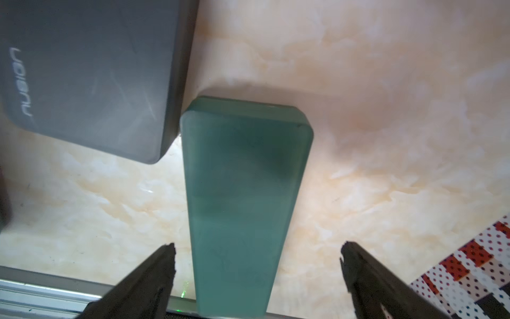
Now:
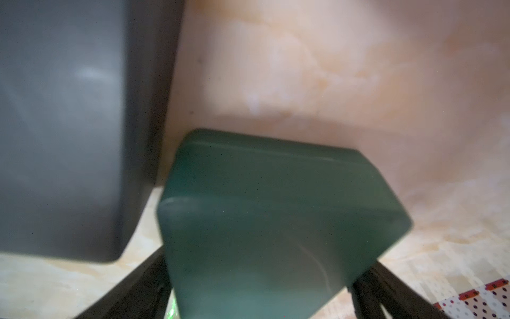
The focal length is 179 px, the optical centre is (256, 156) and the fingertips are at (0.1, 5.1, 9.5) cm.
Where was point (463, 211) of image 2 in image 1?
[393, 158]
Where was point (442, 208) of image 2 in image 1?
[375, 155]
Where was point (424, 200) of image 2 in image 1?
[356, 146]
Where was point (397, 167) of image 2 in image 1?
[326, 119]
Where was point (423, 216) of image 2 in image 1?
[362, 162]
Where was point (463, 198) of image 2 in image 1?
[387, 146]
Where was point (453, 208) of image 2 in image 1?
[383, 155]
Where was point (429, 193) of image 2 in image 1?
[358, 140]
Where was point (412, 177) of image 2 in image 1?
[339, 126]
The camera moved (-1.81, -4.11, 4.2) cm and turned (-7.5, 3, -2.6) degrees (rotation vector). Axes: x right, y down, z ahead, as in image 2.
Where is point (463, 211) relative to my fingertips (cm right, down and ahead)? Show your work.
Same point in image 1: (393, 158)
Lens distortion: small
Corrected for the turn = (393, 158) rotated by (7.5, -3, 2.6) degrees = (380, 141)
Disparity in x = 380 - 463 = -83 px
Pixels from centre = 380 - 256 = 124 px
Depth = (focal length × move right - pixels from centre × move ahead) / disparity = (179 × (-1.81) - 124 × 4.2) / (-83) = (-323.99 - 520.8) / (-83) = -844.79 / (-83) = 10.2 cm
Right of the camera ≈ 11.9 cm
Down from the camera ≈ 2.9 cm
Offset = (right, down, depth) - fingertips = (11.9, 2.9, 10.2) - (0.1, 5.1, 9.5) = (11.8, -2.2, 0.7) cm
Between the fingers? no
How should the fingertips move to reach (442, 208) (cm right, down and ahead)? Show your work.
Same point in image 1: (375, 155)
Lens distortion: small
Corrected for the turn = (375, 155) rotated by (7.5, -3, 2.6) degrees = (363, 137)
Disparity in x = 363 - 442 = -79 px
Pixels from centre = 363 - 256 = 107 px
Depth = (focal length × move right - pixels from centre × move ahead) / disparity = (179 × (-1.81) - 107 × 4.2) / (-79) = (-323.99 - 449.4) / (-79) = -773.39 / (-79) = 9.8 cm
Right of the camera = (x - centre x) × depth / focal length = (442 - 256) × 9.8 / 179 = 10.2 cm
Down from the camera = (y - centre y) × depth / focal length = (208 - 156) × 9.8 / 179 = 2.8 cm
Offset = (right, down, depth) - fingertips = (10.2, 2.8, 9.8) - (0.1, 5.1, 9.5) = (10.1, -2.3, 0.3) cm
Between the fingers? no
